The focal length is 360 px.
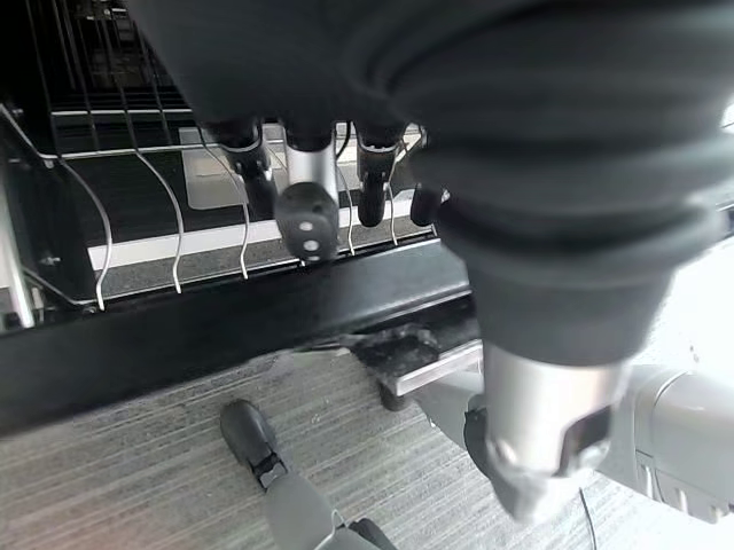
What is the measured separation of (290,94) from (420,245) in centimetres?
8.2

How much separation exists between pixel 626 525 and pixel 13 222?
1.36 m

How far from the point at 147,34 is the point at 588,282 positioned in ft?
0.29

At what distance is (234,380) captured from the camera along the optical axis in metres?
0.65

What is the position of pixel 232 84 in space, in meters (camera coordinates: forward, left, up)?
(0.071, 0.028, 0.042)

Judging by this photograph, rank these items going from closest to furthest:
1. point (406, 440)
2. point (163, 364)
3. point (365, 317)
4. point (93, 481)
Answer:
1. point (163, 364)
2. point (365, 317)
3. point (93, 481)
4. point (406, 440)

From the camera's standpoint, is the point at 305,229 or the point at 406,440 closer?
the point at 305,229

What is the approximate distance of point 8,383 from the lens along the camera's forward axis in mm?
96

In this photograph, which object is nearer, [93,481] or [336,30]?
[336,30]

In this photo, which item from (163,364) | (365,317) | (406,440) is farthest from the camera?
(406,440)

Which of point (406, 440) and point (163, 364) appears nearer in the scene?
point (163, 364)

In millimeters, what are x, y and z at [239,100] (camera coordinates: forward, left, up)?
(75, 28, 41)

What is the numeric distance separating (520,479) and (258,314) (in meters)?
0.08

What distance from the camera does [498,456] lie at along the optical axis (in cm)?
8.2

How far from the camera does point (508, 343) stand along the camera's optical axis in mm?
65

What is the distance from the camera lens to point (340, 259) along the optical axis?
13.0 cm

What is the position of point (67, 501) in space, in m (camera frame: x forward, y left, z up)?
(0.534, 0.462, -0.313)

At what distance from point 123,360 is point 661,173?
12.6 cm

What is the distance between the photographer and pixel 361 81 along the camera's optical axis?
63 millimetres

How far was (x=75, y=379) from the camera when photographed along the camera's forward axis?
0.326 ft

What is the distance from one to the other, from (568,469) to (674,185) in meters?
0.06

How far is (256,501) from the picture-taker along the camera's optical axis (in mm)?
632

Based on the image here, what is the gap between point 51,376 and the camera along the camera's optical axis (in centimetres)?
9.9
